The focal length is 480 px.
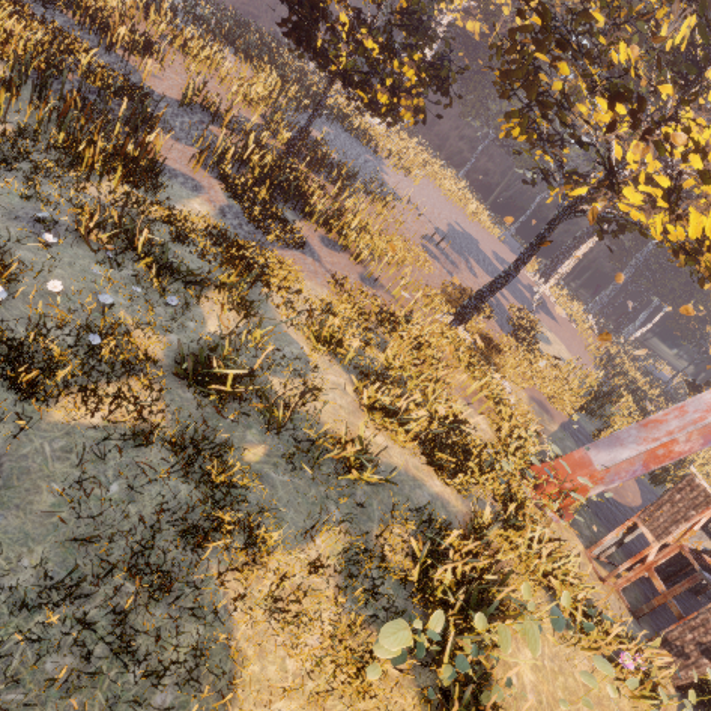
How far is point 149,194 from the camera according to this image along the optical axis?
1448 centimetres

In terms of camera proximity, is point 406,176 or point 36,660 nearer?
point 36,660

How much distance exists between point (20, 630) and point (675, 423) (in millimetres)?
16794

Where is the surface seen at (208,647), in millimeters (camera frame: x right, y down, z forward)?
(-1971, 3917, 6305)

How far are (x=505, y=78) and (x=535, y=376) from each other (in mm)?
13792

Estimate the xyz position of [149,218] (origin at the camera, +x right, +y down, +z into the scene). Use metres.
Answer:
(-5.50, -3.63, 13.23)

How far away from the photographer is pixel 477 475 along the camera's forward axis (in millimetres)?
13696

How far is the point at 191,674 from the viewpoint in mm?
6003

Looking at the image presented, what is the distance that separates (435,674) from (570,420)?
1894cm

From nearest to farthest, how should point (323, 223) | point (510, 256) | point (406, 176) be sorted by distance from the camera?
point (323, 223), point (406, 176), point (510, 256)

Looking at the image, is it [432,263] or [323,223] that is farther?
[432,263]

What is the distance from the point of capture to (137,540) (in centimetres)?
685

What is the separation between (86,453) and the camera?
24.1ft

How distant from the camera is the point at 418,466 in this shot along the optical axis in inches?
473

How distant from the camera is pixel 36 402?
7322mm

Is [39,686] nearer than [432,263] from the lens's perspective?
Yes

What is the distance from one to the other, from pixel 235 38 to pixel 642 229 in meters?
29.9

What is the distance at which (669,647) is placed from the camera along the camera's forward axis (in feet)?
39.2

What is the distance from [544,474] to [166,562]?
43.0 feet

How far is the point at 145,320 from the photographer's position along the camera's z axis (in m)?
10.2

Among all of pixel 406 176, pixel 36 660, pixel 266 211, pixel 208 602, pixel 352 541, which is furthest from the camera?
pixel 406 176

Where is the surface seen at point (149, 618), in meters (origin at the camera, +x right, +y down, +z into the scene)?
(-2.68, 3.44, 6.17)

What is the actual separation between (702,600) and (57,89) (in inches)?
1138
